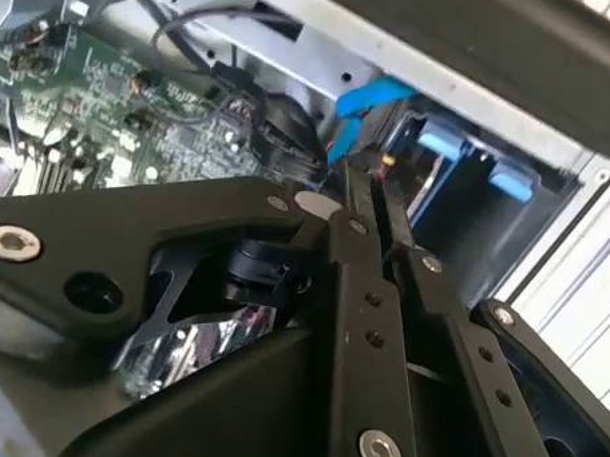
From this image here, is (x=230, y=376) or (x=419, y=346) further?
(x=419, y=346)

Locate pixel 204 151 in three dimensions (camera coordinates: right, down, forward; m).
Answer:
(-0.069, -0.053, 0.370)

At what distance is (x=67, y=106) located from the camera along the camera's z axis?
1.232ft

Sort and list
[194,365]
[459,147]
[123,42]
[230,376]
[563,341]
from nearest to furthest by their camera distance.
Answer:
[230,376]
[459,147]
[123,42]
[563,341]
[194,365]

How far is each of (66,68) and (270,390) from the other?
354mm

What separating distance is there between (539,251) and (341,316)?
13.6 centimetres

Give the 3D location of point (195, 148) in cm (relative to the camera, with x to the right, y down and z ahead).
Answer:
(-7.4, -5.5, 37.1)

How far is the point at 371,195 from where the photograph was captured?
163mm

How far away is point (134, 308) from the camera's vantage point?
75mm

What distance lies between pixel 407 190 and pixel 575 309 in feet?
0.783

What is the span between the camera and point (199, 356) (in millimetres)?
435

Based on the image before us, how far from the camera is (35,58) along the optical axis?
367 mm

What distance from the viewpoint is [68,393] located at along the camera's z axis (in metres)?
0.071

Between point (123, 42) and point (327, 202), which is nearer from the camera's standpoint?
point (327, 202)

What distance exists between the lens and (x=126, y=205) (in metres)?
0.094

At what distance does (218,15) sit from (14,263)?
0.209 meters

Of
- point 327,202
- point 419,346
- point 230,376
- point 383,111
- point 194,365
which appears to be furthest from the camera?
point 194,365

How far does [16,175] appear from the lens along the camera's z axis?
0.410m

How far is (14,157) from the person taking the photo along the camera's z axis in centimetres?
39.9

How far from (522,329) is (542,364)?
12mm

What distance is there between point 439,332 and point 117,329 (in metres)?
0.059

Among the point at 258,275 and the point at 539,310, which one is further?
the point at 539,310

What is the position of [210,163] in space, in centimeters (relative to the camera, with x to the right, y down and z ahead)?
(-6.5, -4.5, 37.3)
